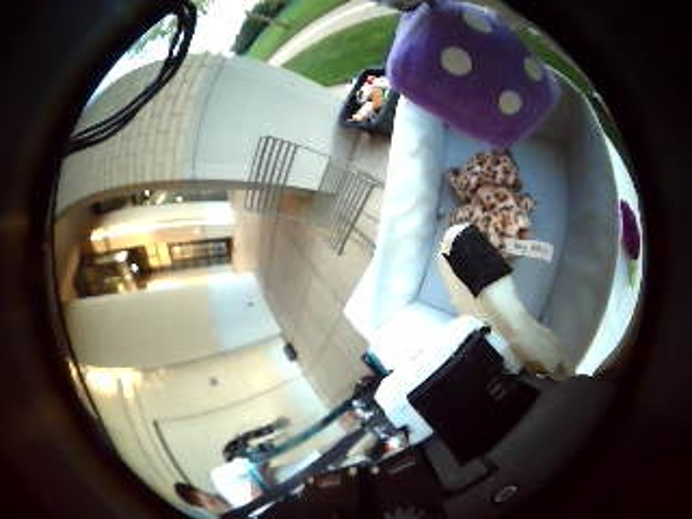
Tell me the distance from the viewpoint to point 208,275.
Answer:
3.41 meters.
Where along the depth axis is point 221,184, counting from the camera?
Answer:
0.94 meters.
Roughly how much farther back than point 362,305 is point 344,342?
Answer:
1.26 meters.
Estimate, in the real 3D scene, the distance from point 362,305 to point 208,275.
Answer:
4.65 meters.
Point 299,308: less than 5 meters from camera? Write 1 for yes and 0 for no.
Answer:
1
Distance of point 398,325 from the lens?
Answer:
0.22 meters.
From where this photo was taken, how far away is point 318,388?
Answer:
2.28 meters.
